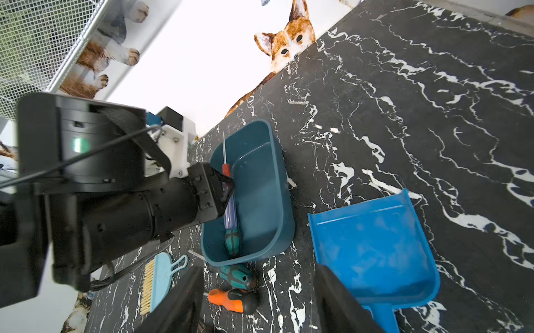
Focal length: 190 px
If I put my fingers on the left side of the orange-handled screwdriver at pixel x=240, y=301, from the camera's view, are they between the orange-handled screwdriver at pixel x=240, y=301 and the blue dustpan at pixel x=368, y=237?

no

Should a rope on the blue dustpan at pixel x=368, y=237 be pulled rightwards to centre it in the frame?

no

